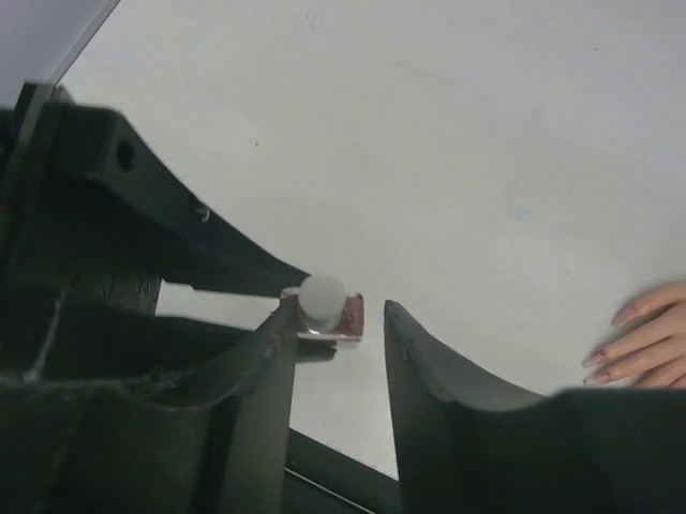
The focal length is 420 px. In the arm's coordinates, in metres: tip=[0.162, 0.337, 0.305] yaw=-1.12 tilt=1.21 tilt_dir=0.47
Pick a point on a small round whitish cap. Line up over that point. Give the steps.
Small round whitish cap: at (323, 295)
Going straight down, the gripper lands at: (340, 311)
Error right in the picture ≈ -0.005 m
Error up in the picture ≈ 0.004 m
Picture right, in the arm's axes = (cos(yaw), sin(yaw)) = (cos(-1.12), sin(-1.12)) = (0.436, -0.900)
Picture up, in the arm's axes = (-sin(yaw), cos(yaw)) = (0.900, 0.436)
Move = error right * picture right + error up * picture up = -0.005 * (0.436, -0.900) + 0.004 * (0.900, 0.436) = (0.001, 0.006) m
Goal = tip + move = (0.162, 0.337) + (0.001, 0.006) = (0.163, 0.343) m
Distance to move = sqrt(0.001^2 + 0.006^2) = 0.006 m
Lined up already (within 0.02 m)? 0.006 < 0.02, so yes
